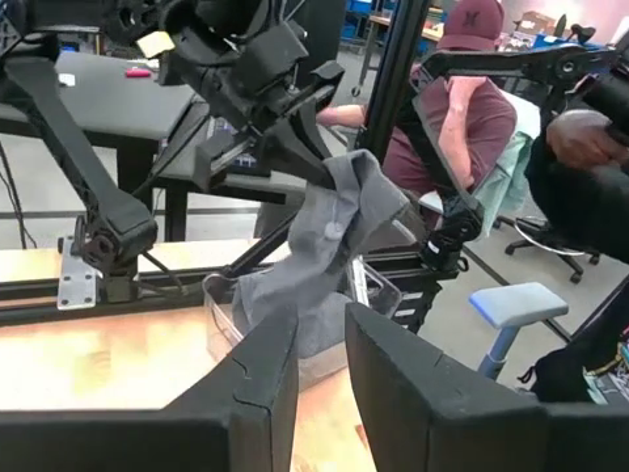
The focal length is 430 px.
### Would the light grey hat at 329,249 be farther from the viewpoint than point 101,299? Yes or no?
No

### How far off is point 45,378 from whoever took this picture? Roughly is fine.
48 cm

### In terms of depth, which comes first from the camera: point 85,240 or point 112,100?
Point 85,240

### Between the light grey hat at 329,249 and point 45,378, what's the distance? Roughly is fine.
38 cm

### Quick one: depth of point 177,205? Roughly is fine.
94 cm

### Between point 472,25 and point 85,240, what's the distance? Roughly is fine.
135 cm

